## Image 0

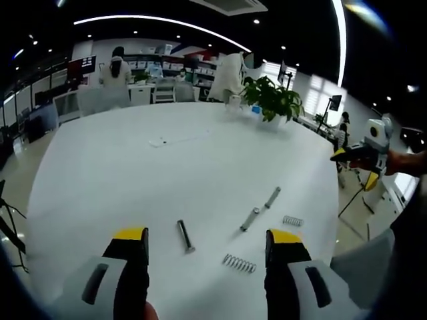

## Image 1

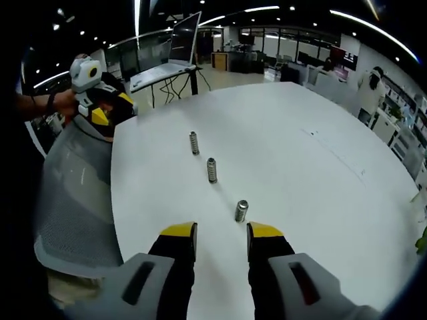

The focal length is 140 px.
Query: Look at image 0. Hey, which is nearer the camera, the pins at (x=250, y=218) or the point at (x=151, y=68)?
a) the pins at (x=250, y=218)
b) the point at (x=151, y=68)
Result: a) the pins at (x=250, y=218)
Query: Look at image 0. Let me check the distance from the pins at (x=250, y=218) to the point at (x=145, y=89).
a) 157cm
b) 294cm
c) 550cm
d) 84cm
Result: b) 294cm
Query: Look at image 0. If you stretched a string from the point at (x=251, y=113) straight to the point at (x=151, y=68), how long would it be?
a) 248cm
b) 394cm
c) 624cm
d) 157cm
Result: b) 394cm
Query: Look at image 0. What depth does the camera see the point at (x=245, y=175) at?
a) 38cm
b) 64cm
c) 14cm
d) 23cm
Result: a) 38cm
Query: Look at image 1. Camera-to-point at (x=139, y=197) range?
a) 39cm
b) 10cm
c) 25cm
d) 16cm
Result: c) 25cm
